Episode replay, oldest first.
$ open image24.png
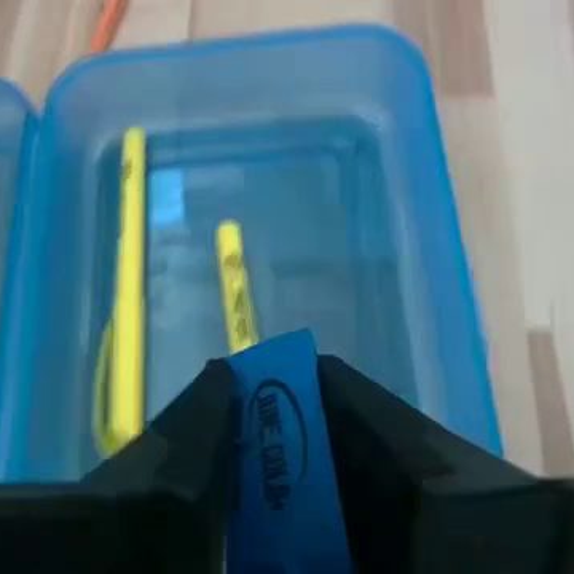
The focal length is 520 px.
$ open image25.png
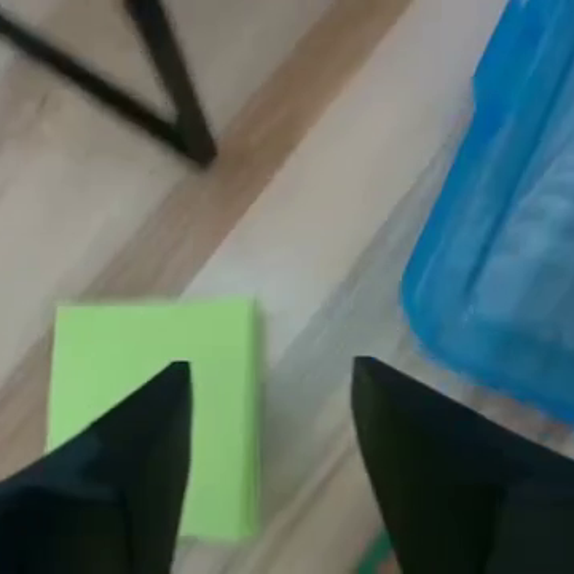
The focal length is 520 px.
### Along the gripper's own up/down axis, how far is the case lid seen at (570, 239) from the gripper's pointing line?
I'd say 1.1 centimetres up.

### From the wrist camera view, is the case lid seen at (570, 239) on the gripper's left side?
no

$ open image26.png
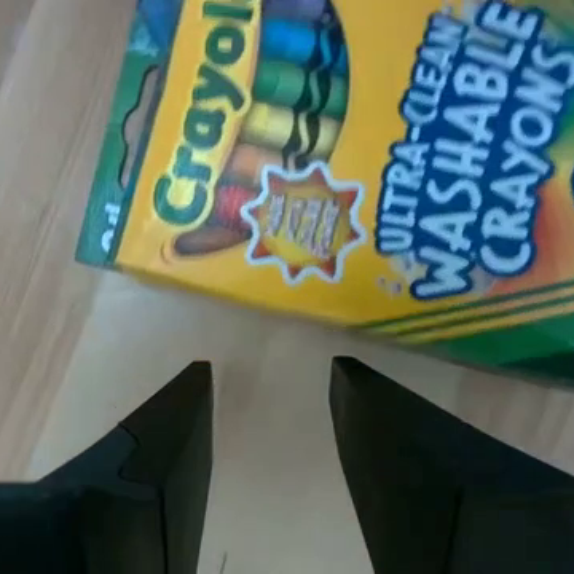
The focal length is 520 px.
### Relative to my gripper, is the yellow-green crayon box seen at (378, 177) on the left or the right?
From what I can see, right.

